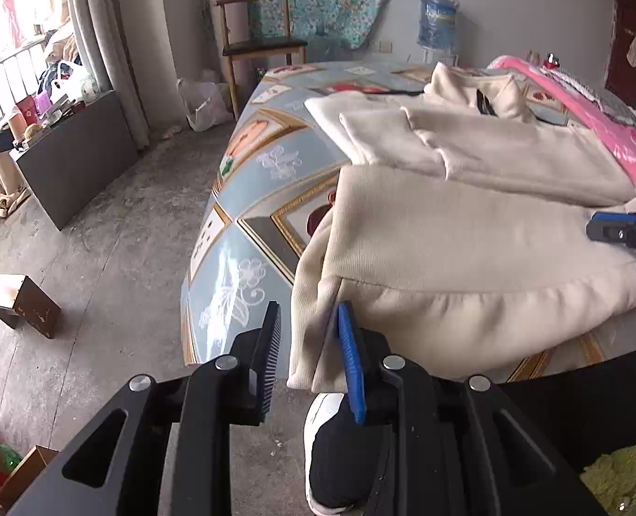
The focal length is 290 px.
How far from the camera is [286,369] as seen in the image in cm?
14.1

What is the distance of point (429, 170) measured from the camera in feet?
0.645

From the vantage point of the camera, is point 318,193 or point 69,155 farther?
point 69,155

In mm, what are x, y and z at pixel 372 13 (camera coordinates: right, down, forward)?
(380, -1591, 1340)

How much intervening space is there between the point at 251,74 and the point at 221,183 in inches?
67.11

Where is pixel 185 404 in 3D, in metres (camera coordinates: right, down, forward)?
(-0.033, 0.038, 0.061)

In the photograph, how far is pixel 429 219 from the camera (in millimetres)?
167

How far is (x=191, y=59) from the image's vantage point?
1246mm

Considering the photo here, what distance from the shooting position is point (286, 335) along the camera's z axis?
0.148 metres

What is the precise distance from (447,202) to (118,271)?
0.931 meters

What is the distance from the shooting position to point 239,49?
1.042m

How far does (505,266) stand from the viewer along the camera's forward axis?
150 millimetres

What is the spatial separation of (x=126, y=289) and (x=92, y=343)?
20.1 centimetres

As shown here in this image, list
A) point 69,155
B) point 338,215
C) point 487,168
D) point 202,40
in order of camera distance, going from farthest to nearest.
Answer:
point 202,40, point 69,155, point 487,168, point 338,215

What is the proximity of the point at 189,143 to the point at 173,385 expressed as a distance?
1.439 m

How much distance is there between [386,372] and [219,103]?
1.571 meters

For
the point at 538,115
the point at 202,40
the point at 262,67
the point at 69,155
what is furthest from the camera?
the point at 262,67

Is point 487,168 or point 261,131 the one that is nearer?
point 487,168

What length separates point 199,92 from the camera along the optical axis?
121.9 cm

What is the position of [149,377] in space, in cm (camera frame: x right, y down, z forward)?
(-4.9, 3.6, 6.8)

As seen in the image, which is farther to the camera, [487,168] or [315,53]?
[315,53]

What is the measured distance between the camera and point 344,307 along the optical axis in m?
0.121

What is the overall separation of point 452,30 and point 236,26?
1384mm
